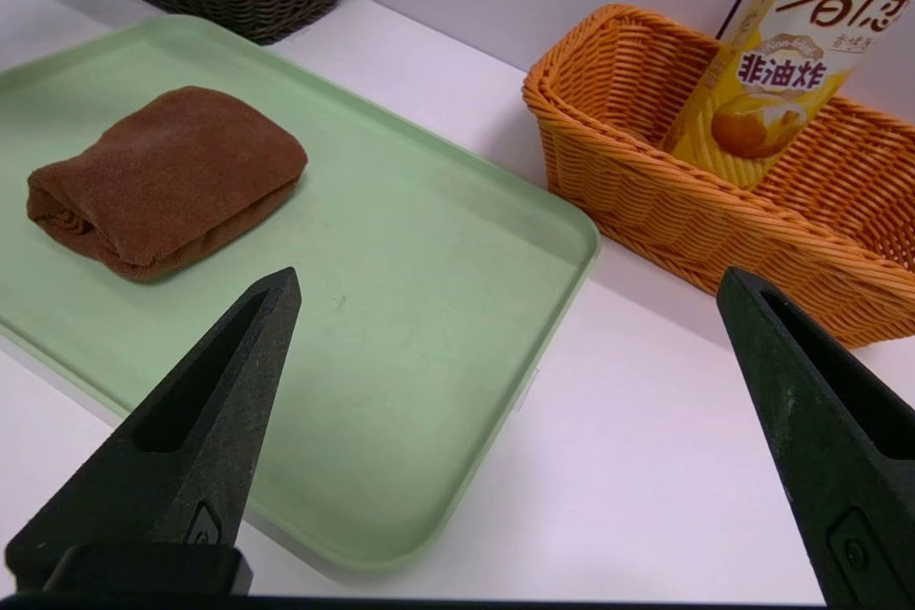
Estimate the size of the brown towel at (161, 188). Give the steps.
Actual size ~ 12.7 cm
Edges: (66, 246), (272, 122)
Size in pixels = sqrt((272 - 66)**2 + (246 - 122)**2) = 240 px
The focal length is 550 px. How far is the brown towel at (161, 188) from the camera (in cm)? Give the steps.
Distance = focal length * actual size / size in pixels = 550 * 12.7 / 240 = 29.1 cm
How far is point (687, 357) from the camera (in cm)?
32.8
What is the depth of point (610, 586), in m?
0.238
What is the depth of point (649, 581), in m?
0.242
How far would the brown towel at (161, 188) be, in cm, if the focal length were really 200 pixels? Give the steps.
Distance = focal length * actual size / size in pixels = 200 * 12.7 / 240 = 10.6 cm
